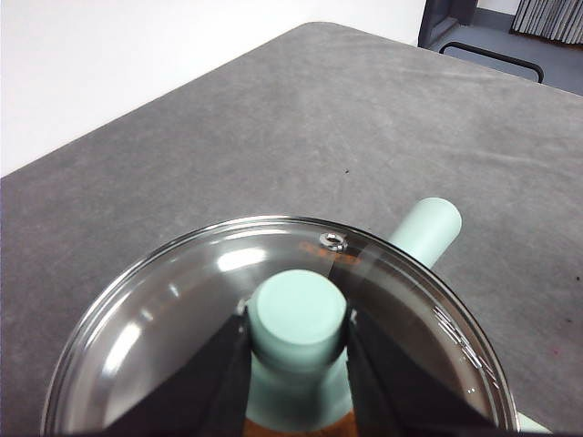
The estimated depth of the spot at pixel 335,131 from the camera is 52.4 cm.
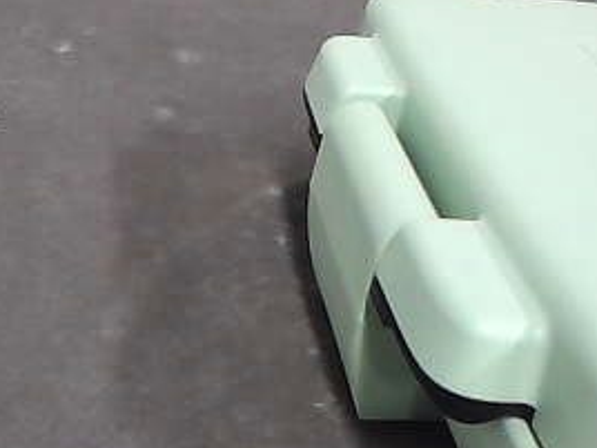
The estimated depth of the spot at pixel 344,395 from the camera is 31.9 cm.
